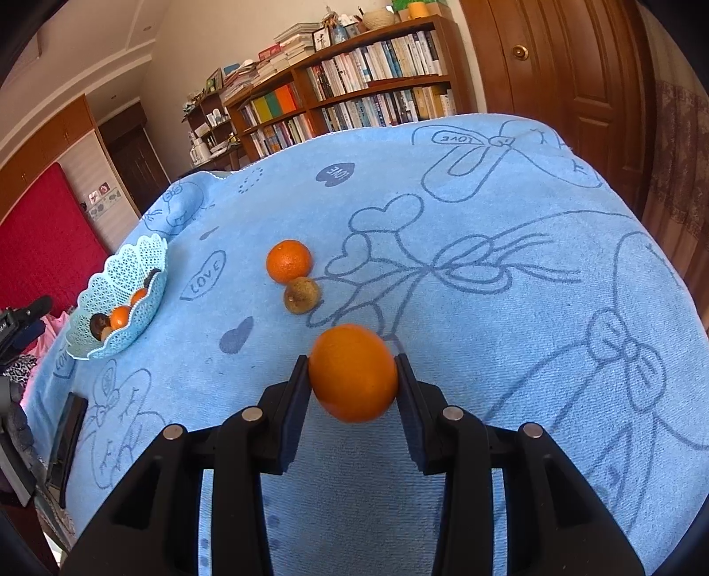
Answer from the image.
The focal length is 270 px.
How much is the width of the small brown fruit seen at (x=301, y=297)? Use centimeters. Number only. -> 2.8
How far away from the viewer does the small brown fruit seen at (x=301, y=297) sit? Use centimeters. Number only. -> 19.3
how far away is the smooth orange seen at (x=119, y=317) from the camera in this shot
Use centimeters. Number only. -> 21.8
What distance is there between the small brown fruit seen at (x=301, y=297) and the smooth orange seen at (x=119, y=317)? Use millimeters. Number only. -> 222
